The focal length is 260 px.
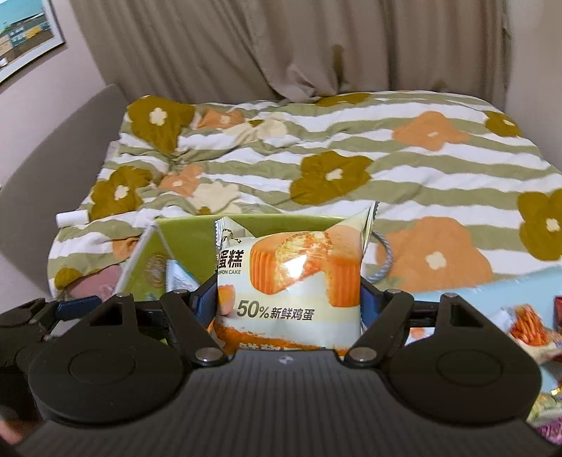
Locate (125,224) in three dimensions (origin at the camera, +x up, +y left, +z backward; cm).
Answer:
(-1.8, 49.4, -70.5)

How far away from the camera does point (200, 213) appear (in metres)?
0.750

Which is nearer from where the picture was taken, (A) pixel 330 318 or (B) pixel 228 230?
(A) pixel 330 318

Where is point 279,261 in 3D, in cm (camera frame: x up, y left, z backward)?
(-1.8, 0.2, -11.1)

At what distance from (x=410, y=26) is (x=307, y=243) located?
1270 mm

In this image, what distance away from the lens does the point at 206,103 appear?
127.9cm

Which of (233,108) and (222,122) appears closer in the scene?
(222,122)

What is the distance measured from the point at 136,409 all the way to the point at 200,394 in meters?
0.014

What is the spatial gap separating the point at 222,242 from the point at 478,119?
1.091 metres

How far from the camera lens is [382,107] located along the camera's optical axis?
0.886m

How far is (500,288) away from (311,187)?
564 millimetres

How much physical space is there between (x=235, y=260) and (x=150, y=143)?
42.16 inches

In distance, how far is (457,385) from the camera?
3.9 centimetres

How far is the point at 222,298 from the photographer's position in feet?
0.364

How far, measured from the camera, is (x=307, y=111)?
0.982 meters

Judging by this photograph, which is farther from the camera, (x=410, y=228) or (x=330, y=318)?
(x=410, y=228)

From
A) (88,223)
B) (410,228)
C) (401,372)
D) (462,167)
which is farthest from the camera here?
(88,223)

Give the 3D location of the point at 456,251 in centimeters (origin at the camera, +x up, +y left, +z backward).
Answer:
(-7.6, -39.2, -50.0)

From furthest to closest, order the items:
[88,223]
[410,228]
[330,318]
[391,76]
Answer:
[391,76]
[88,223]
[410,228]
[330,318]

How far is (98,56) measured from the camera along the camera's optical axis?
0.993 m

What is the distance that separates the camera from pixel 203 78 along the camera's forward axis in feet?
3.926

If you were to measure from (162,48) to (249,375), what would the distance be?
147.4 cm

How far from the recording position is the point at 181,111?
3.153 feet
